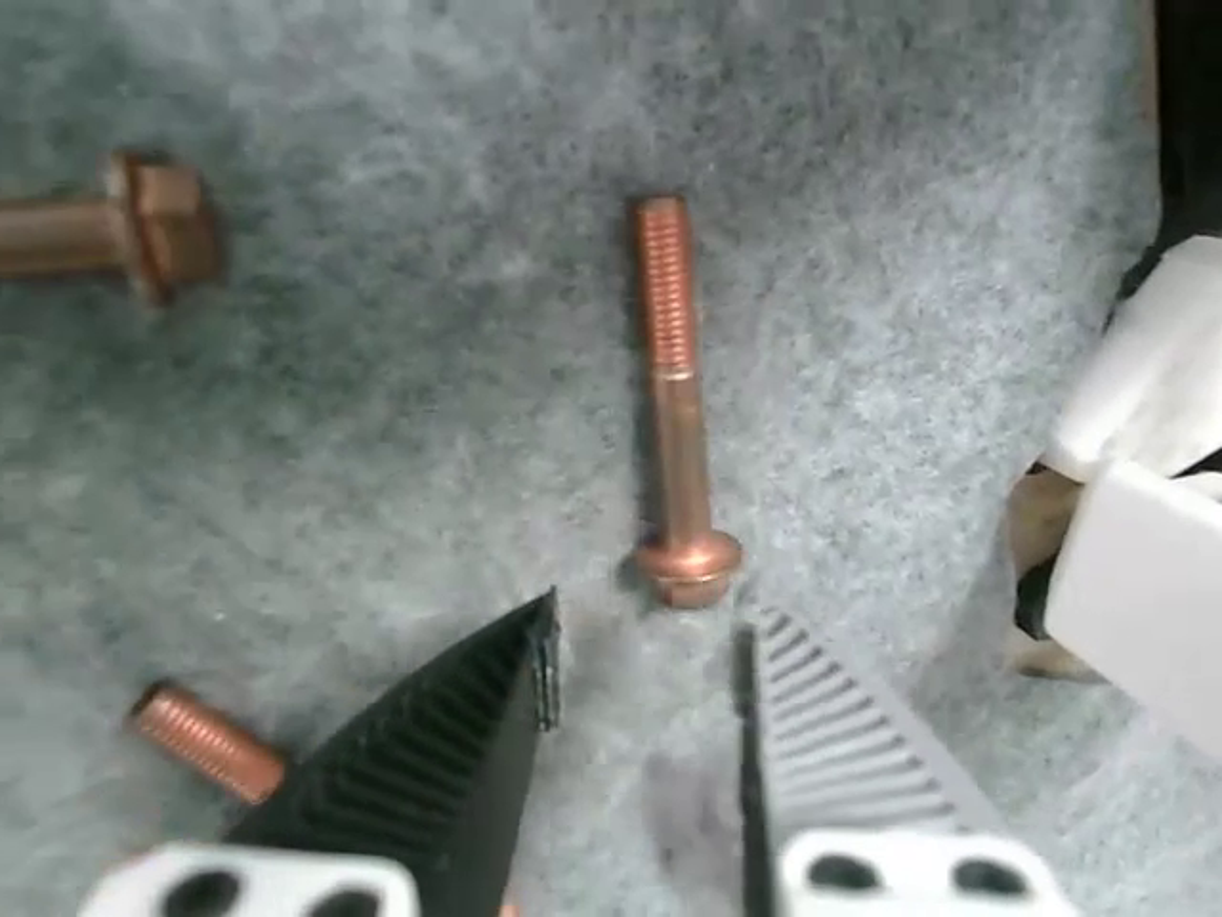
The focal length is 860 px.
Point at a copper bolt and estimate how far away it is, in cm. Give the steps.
Position in the image: (669, 402)
Edge pixels: (684, 201), (688, 606)
Span in the image = sqrt((688 - 684)**2 + (606 - 201)**2) = 405 px
True span ~ 7.4 cm
Distance = focal length * true span / span in the image = 860 * 7.4 / 405 = 15.7 cm
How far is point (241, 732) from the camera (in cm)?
16.3
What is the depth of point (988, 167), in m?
0.152
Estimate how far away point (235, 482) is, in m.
0.143
